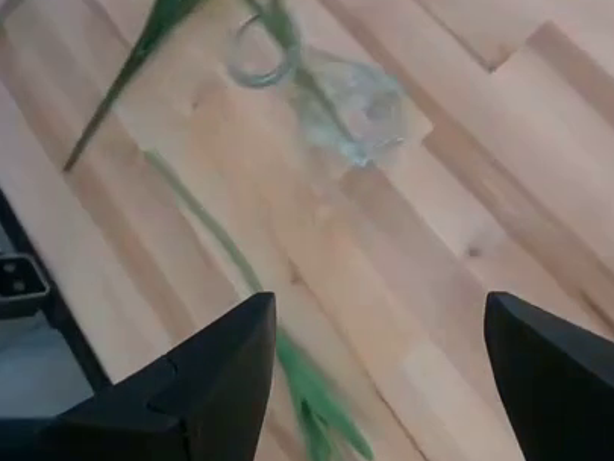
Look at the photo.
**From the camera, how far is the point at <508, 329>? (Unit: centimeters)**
Around 9.1 centimeters.

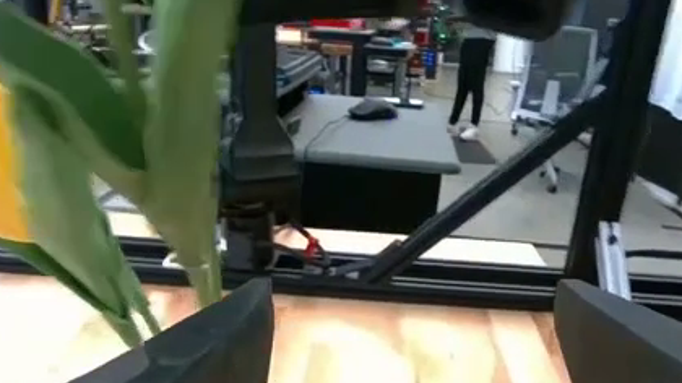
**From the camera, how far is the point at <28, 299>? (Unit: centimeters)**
Around 52.3 centimeters.

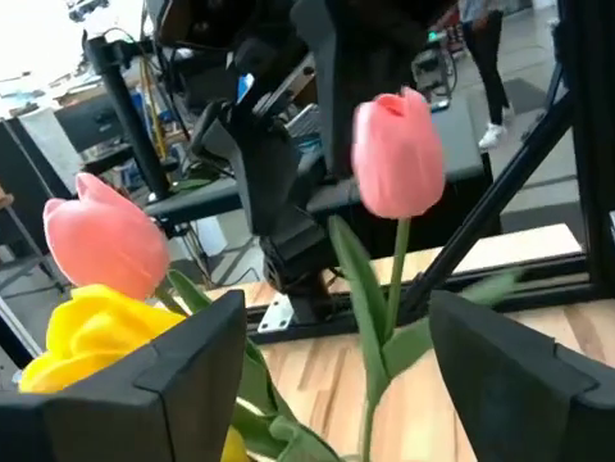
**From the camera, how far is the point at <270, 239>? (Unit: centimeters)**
Around 52.4 centimeters.

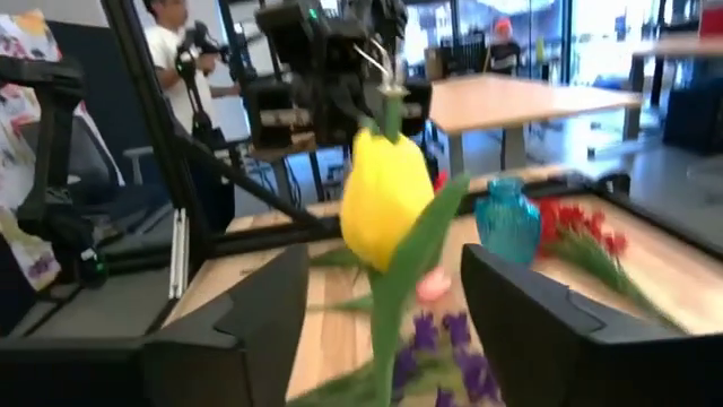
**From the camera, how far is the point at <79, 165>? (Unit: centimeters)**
Around 247.0 centimeters.

